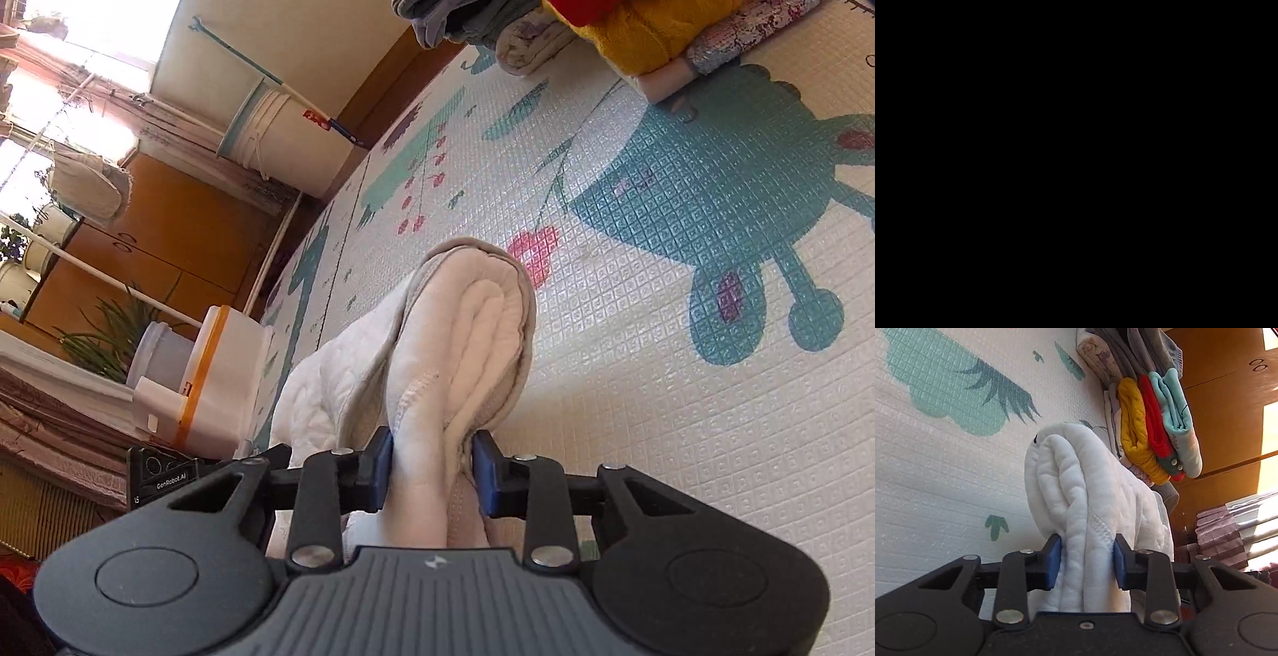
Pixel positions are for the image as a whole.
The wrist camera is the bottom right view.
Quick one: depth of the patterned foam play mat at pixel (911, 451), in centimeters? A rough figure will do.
16 centimeters
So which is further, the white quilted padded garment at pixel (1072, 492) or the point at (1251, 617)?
the white quilted padded garment at pixel (1072, 492)
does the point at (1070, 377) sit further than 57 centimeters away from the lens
no
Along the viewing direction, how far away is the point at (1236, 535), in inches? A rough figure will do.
31 inches
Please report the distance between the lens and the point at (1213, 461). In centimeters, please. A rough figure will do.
119 centimeters
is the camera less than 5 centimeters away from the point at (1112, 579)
no
